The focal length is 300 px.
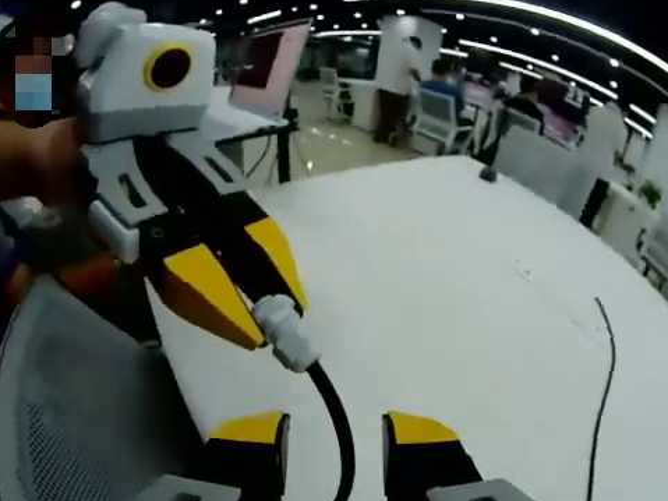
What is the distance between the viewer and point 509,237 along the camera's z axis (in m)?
0.60

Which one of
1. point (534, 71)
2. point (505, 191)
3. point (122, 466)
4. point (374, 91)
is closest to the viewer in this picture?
point (122, 466)

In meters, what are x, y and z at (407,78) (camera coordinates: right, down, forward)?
(0.883, -2.046, 3.006)

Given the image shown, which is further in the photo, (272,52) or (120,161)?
(272,52)

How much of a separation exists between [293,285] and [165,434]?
0.767 ft

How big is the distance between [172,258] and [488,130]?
3136 mm

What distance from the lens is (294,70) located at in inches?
20.02

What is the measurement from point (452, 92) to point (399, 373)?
285.4cm

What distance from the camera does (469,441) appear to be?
241 mm

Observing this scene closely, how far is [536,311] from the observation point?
0.41 metres

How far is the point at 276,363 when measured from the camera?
0.994 feet

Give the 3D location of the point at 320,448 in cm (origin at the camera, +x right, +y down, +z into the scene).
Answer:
(-1.2, 18.4, 23.1)

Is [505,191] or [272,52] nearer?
[272,52]

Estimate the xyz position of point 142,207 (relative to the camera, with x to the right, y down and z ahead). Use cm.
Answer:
(-8.4, -2.1, 11.1)

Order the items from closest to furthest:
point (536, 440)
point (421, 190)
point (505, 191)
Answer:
point (536, 440) < point (421, 190) < point (505, 191)

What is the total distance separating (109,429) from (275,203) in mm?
501

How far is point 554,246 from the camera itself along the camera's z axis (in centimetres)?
61.2

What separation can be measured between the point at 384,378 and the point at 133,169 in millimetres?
302

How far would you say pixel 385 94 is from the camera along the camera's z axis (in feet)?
10.54

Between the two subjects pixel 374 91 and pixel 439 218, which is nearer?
pixel 439 218

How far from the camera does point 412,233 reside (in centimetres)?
55.2

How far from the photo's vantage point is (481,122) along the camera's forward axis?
2.91 meters

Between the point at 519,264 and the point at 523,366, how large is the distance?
26.3 centimetres
